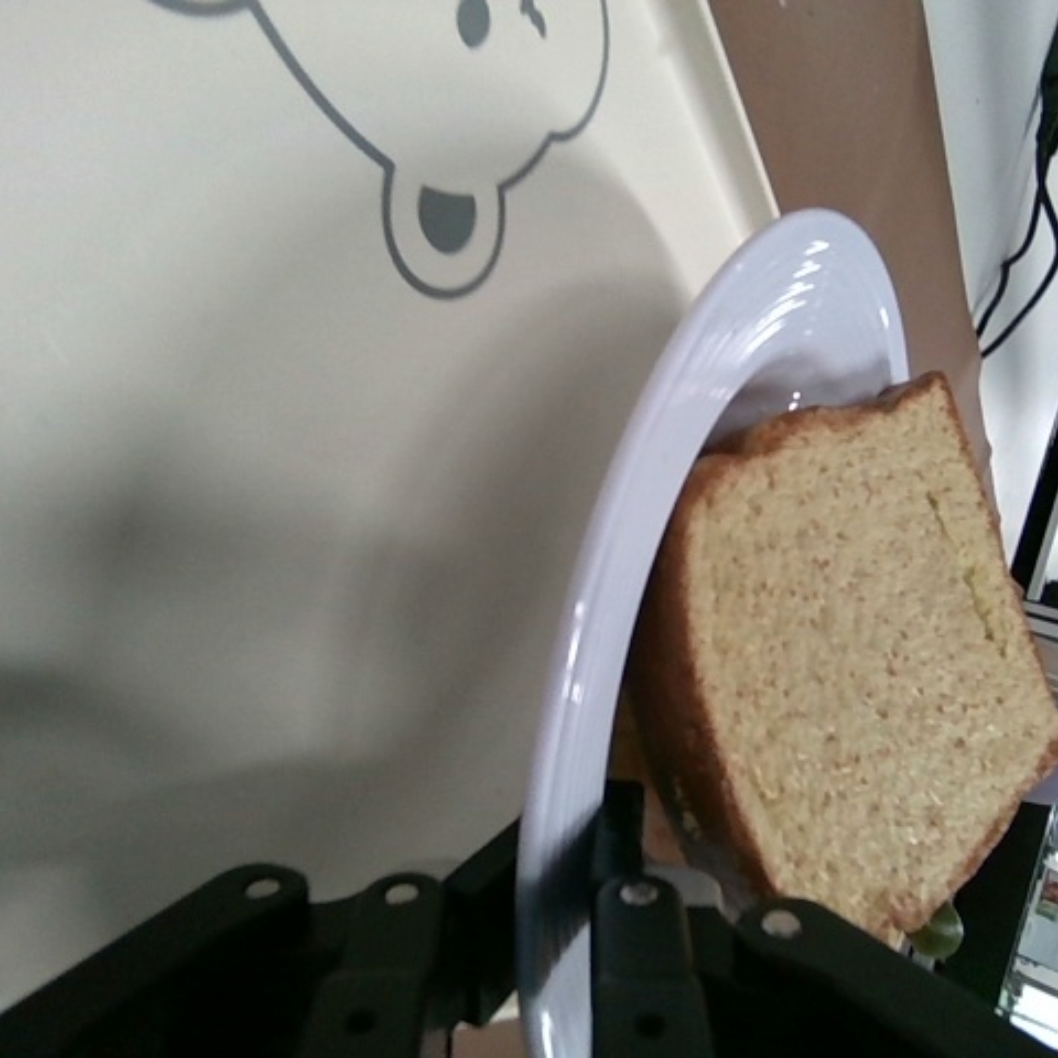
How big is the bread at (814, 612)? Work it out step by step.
Physical span: about 11.8 cm
Edge pixels: (755, 429), (916, 928)
Span in pixels = sqrt((916 - 755)^2 + (928 - 429)^2) = 524 px
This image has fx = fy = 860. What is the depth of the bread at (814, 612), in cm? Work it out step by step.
Distance from the camera = focal length * physical span / span in pixels = 860 * 11.8 / 524 = 19.4 cm
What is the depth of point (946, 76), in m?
0.46
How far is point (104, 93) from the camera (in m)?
0.12
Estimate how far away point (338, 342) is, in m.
0.16
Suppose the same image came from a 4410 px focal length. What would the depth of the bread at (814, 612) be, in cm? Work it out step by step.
Distance from the camera = focal length * physical span / span in pixels = 4410 * 11.8 / 524 = 99.3 cm
